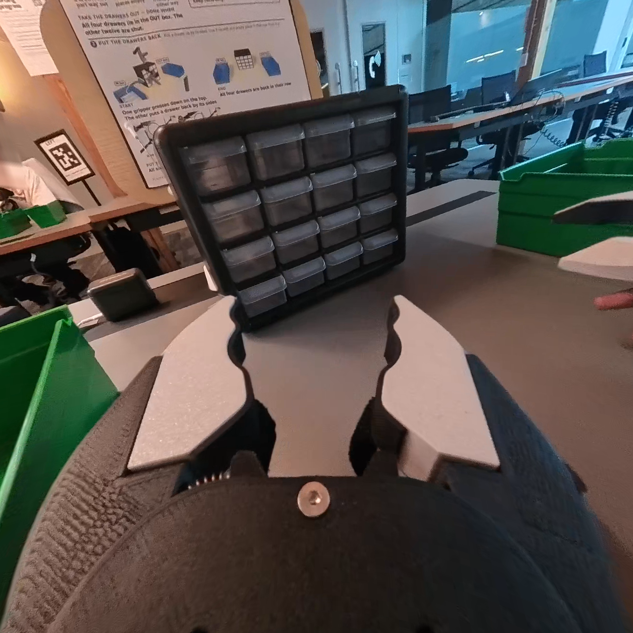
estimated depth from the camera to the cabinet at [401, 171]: 332 millimetres
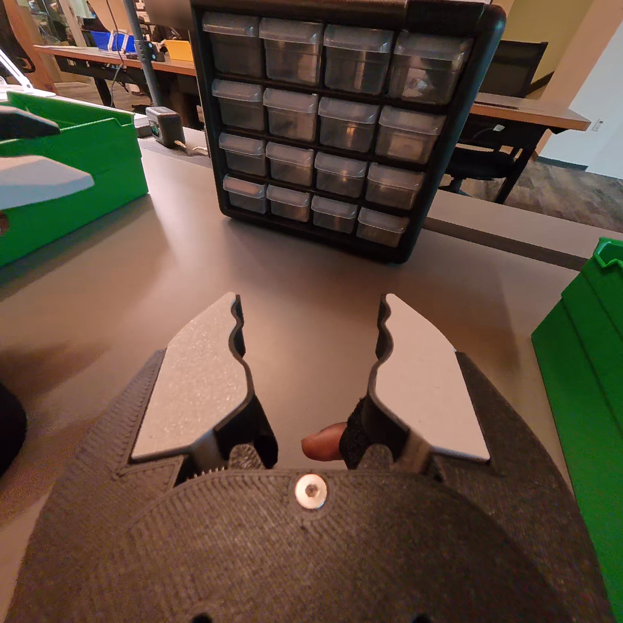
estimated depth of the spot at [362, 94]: 236 millimetres
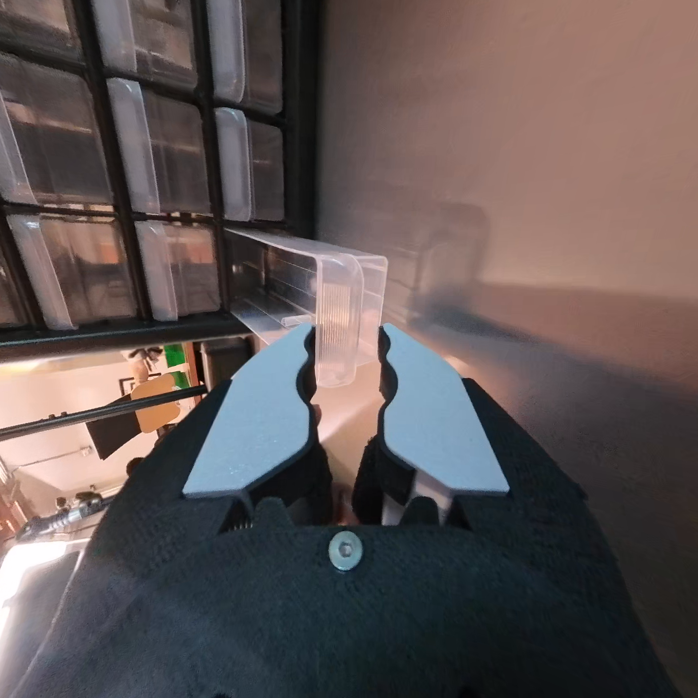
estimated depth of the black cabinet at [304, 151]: 182 millimetres
